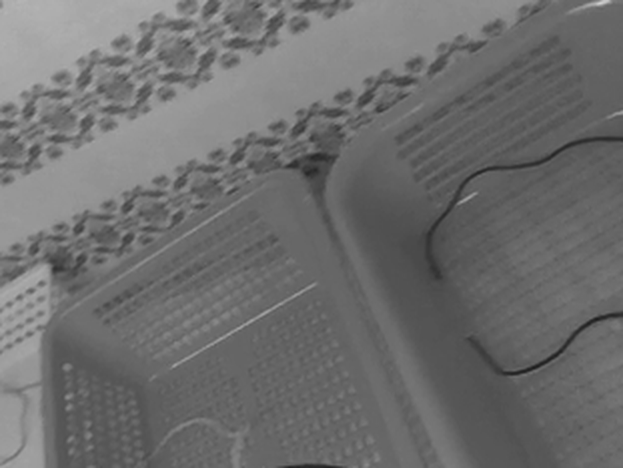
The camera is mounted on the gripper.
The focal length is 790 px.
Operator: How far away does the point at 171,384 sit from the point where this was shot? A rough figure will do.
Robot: 27 in.
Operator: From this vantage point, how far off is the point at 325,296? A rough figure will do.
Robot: 26 in.
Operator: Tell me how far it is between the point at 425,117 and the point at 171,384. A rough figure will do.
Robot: 12 in.
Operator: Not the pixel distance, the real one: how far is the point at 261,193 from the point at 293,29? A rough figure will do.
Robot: 5 in.
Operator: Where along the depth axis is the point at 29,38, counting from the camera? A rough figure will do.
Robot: 23 in.
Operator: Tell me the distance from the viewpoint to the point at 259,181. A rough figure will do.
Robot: 24 in.
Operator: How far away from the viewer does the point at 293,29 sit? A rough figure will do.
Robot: 23 in.
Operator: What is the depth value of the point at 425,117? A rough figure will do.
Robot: 24 in.
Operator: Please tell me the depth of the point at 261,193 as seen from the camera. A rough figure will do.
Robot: 24 in.
